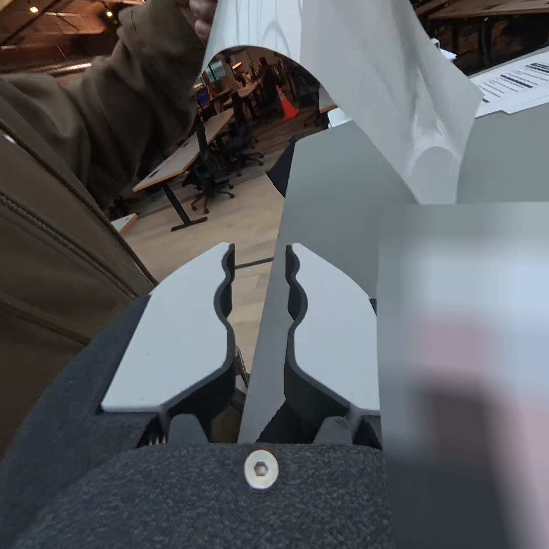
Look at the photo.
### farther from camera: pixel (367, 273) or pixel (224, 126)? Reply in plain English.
The more distant is pixel (224, 126).

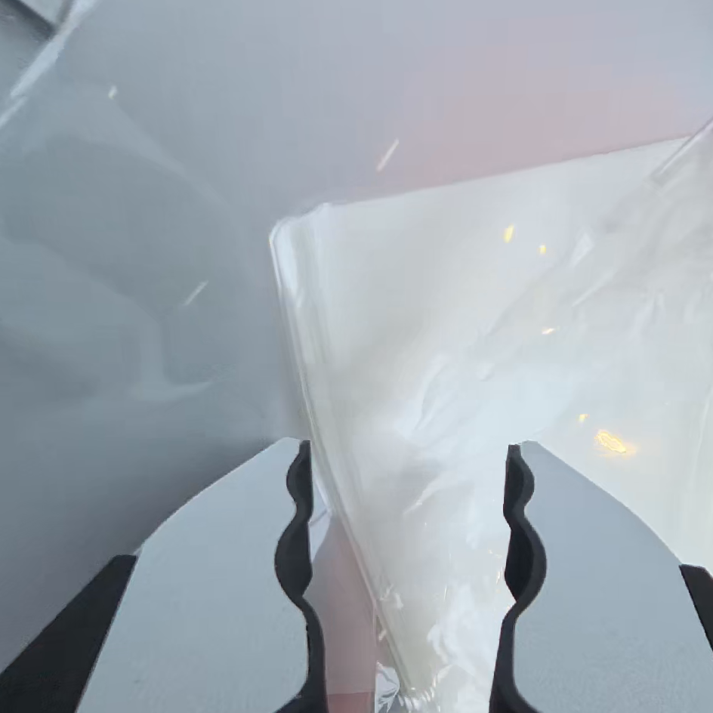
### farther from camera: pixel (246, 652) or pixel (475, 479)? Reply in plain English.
The more distant is pixel (475, 479).

